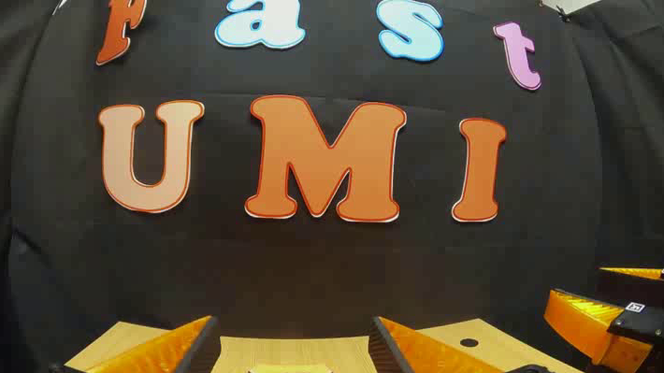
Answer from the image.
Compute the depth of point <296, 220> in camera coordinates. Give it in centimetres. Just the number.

59.4

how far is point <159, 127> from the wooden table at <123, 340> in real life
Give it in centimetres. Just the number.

57.4

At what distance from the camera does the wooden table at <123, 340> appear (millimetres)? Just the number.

481

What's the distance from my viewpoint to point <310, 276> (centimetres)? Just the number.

59.9

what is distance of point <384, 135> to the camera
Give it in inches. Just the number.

24.6

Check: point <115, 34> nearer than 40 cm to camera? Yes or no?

no

